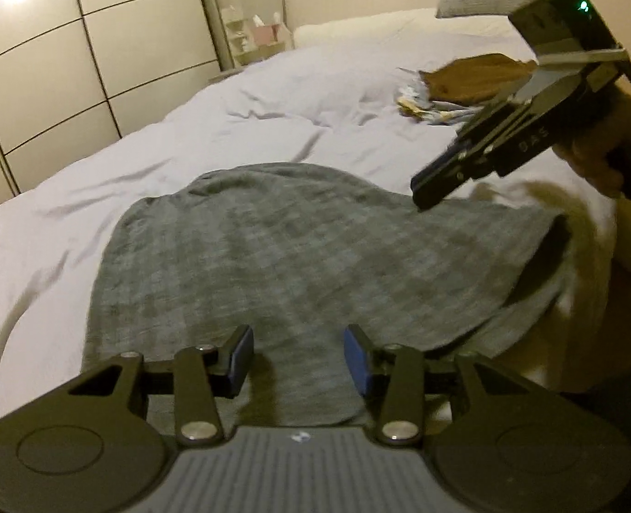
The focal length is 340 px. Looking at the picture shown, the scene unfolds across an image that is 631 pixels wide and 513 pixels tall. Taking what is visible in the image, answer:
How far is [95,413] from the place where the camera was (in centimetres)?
5.6

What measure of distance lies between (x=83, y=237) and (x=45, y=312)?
17.3 centimetres

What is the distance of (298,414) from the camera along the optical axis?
13.0 centimetres

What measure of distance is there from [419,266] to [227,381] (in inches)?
4.78

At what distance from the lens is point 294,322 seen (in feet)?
0.55

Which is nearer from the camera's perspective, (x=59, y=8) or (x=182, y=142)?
(x=182, y=142)

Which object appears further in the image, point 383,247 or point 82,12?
point 82,12

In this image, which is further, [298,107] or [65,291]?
[298,107]

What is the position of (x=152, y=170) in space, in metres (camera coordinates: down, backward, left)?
(-0.163, -0.583, 0.308)

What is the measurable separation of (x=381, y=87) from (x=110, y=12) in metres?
1.91

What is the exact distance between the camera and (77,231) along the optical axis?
0.42 metres

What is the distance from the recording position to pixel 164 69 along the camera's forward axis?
5.837ft

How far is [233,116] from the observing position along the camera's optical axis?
2.507ft

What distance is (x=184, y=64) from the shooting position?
1.86 metres

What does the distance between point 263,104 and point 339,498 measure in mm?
781

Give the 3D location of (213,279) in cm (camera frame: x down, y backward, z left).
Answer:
(1.3, -19.0, 5.8)

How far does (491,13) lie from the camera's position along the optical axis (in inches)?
32.93

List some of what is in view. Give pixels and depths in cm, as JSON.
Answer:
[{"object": "white bed", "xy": [54, 231], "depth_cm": 43.6}, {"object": "wardrobe", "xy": [76, 71], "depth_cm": 137.3}, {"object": "brown garment", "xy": [477, 76], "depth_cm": 49.0}, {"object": "grey knitted garment", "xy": [307, 250], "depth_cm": 20.9}]
